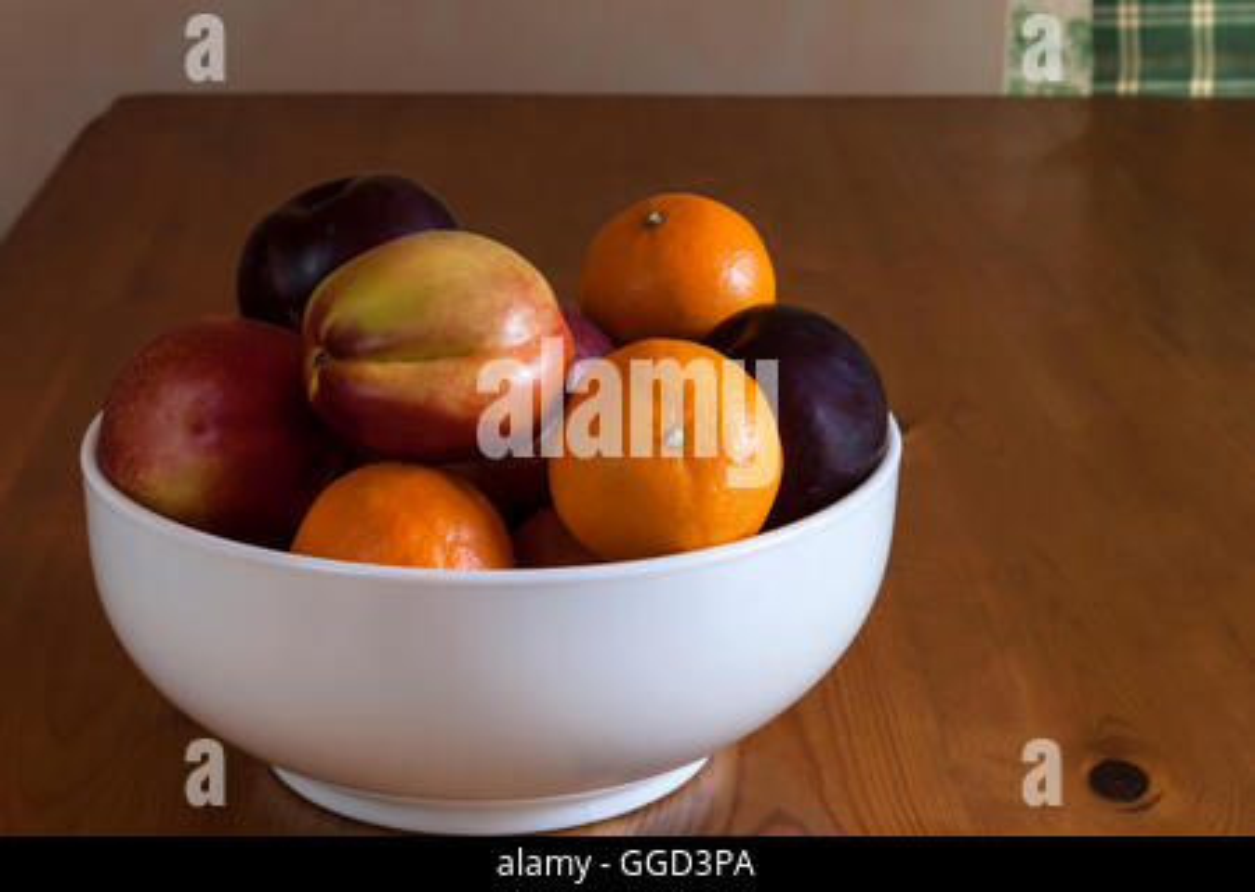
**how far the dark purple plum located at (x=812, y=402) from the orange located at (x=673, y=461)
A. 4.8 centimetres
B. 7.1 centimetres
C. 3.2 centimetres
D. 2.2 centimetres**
B

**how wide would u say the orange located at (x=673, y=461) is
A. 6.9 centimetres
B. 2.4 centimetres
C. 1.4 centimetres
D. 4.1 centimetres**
A

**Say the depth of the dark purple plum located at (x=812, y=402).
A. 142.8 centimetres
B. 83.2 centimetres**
B

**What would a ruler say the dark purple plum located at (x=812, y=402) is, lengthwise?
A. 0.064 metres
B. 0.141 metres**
A

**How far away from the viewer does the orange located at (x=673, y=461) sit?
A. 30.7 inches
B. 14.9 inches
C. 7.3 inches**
A

